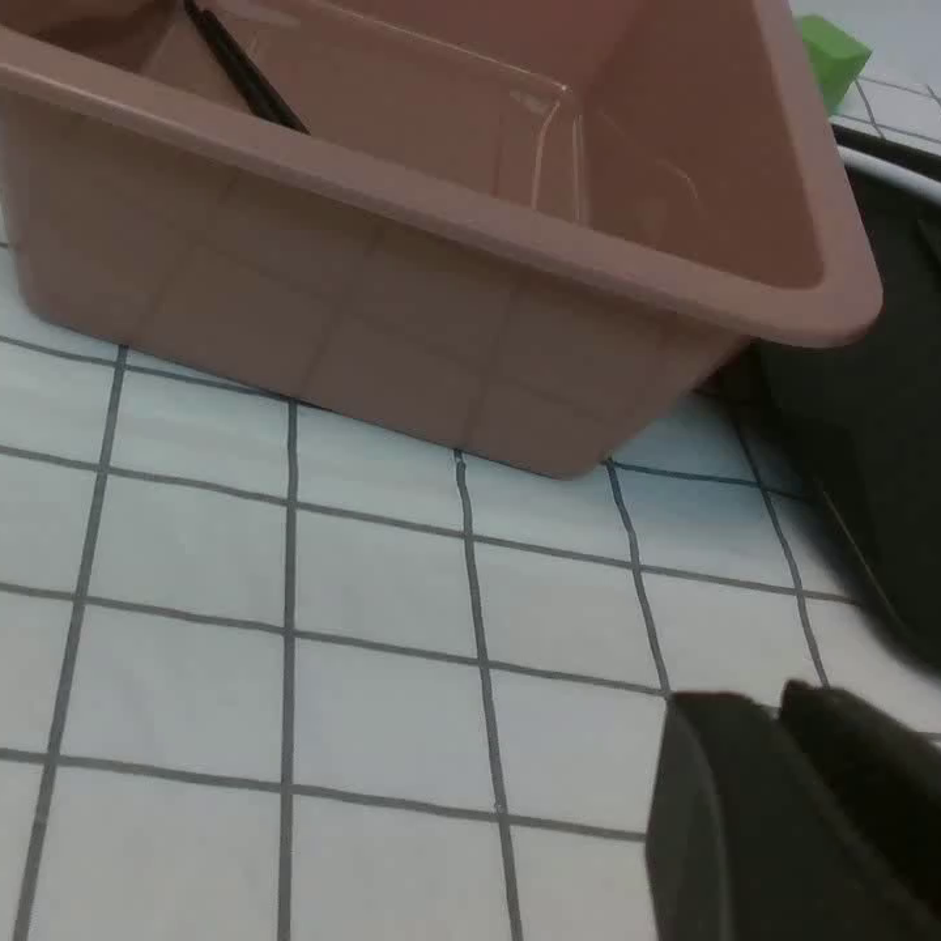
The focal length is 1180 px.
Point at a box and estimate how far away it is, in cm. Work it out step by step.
Pixel: (380, 301)
Edge pixels: (8, 239), (867, 239)
Apparent size = 867 - 8 = 859 px
Actual size ≈ 20.4 cm
Distance = focal length · actual size / apparent size = 1180 · 20.4 / 859 = 28.0 cm
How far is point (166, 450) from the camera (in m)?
0.295
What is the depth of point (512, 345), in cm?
28.0
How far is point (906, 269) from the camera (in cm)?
45.4
